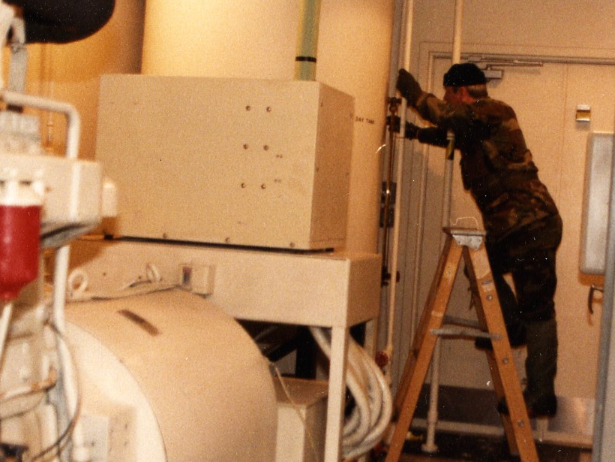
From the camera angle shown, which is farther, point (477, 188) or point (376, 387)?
point (477, 188)

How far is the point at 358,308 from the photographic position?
8.74 ft

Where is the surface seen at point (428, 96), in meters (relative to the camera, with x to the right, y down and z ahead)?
(0.55, -0.61, 4.30)

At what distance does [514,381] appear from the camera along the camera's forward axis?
4080mm

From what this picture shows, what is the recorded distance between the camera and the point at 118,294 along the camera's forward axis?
2157 mm

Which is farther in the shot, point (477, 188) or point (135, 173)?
point (477, 188)

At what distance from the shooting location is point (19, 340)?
5.34ft

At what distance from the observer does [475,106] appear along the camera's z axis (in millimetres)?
4302

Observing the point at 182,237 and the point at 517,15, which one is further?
the point at 517,15

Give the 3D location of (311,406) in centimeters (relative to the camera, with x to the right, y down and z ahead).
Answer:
(1, 47, 255)

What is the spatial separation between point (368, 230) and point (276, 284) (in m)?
1.71

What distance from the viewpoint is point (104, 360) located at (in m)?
1.79

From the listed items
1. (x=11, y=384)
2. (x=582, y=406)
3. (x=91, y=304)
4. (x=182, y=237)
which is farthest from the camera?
(x=582, y=406)

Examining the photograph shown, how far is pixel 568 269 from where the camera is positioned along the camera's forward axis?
4833 millimetres

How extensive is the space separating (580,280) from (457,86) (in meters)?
1.22

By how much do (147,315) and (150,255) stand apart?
0.57 metres

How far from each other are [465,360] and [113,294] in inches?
121

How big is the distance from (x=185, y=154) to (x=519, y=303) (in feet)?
7.18

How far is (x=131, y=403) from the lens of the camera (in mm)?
1774

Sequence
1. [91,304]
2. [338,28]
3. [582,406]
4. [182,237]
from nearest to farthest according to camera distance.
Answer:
[91,304], [182,237], [338,28], [582,406]

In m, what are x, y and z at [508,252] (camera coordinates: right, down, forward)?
(0.91, 0.10, 4.30)

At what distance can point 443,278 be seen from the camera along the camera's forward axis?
413 cm

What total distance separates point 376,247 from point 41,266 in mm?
2967
